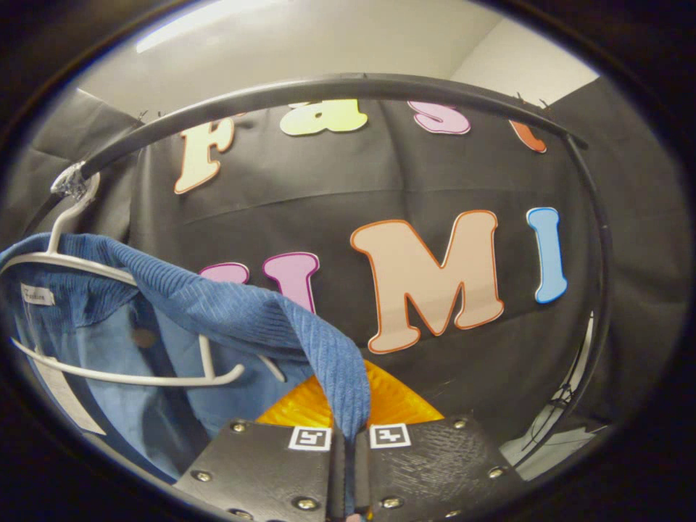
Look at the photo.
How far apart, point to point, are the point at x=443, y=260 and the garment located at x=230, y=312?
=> 42.4 centimeters
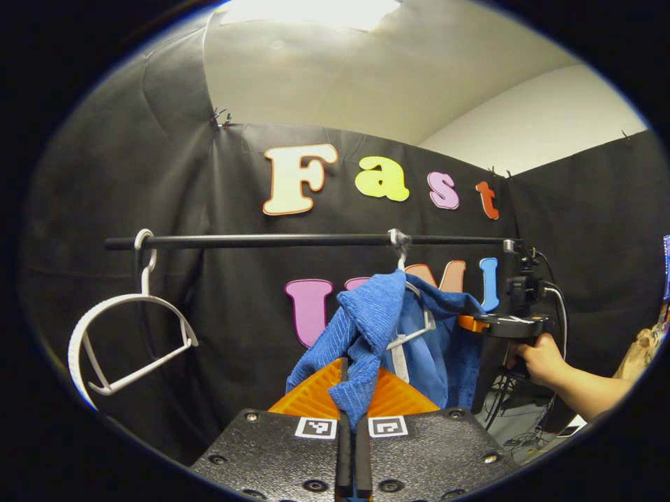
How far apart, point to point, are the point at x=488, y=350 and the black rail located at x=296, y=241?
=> 104.4 centimeters
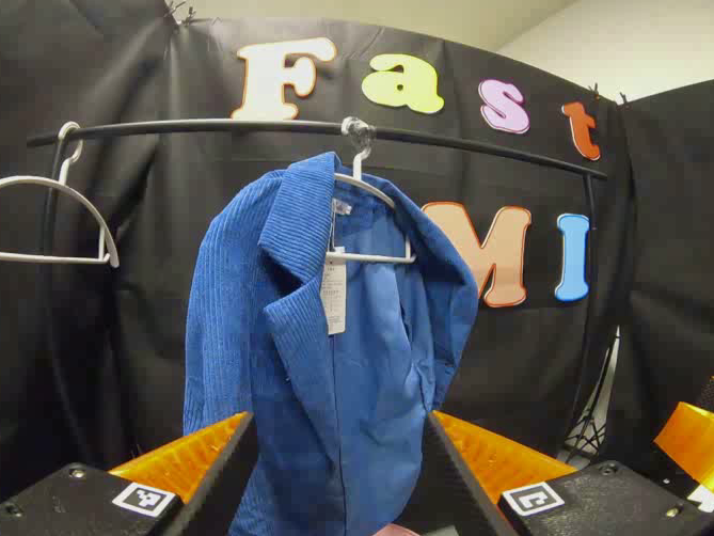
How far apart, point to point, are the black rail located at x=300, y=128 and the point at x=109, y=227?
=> 48.1 centimeters
